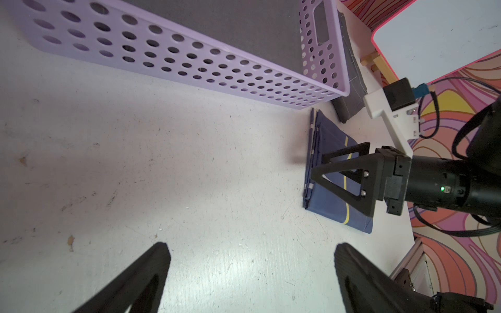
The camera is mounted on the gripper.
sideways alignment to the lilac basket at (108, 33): Left: 3.9 in.
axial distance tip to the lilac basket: 3.2 in.
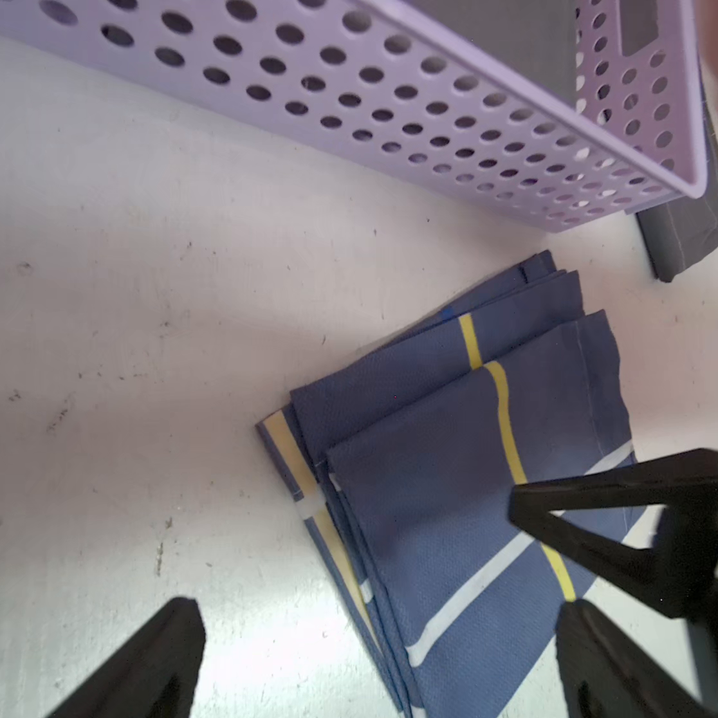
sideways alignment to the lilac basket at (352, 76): Left: 0.3 in.
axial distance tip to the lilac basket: 4.4 in.
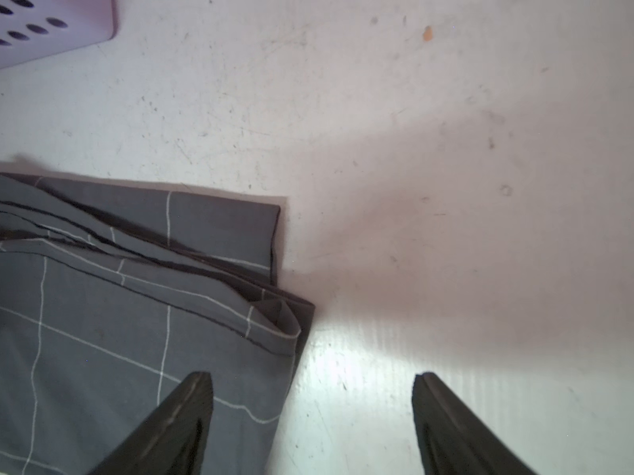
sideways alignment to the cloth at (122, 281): Left: 4.7 in.
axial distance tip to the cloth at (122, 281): 2.7 in.
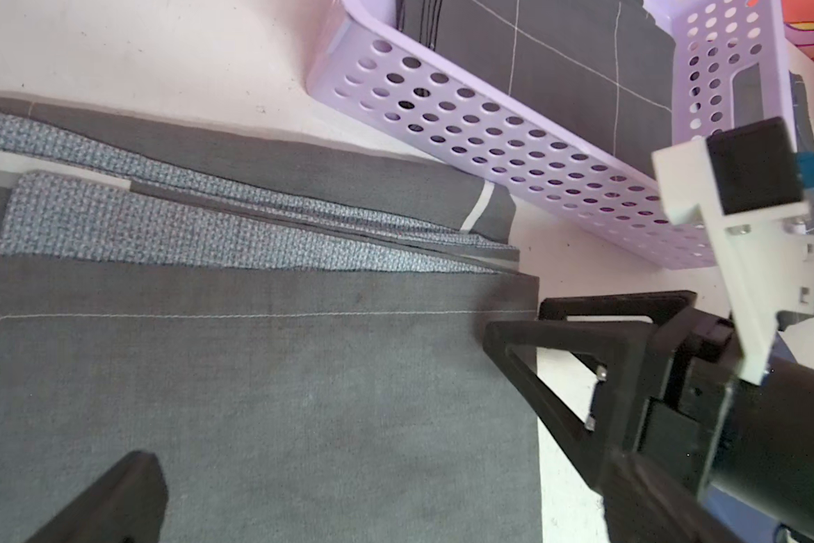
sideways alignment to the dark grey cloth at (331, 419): Left: 0.9 in.
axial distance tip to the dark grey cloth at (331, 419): 3.7 in.
